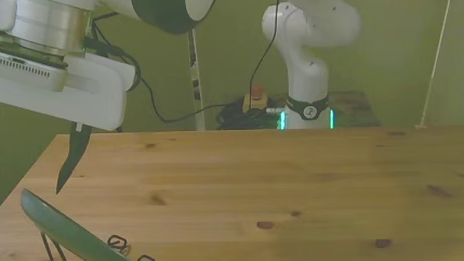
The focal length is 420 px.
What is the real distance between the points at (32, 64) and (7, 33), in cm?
3.9
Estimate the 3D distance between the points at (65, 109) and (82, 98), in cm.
2.5
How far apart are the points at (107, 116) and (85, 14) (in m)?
0.11
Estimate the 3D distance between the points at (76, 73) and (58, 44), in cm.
3.8
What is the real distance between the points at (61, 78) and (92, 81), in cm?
3.4
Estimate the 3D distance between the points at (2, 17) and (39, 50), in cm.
4.4
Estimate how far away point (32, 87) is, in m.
0.47
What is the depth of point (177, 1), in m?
0.45
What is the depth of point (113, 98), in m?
0.48
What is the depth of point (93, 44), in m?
0.47
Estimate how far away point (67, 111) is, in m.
0.48
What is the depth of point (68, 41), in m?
0.45
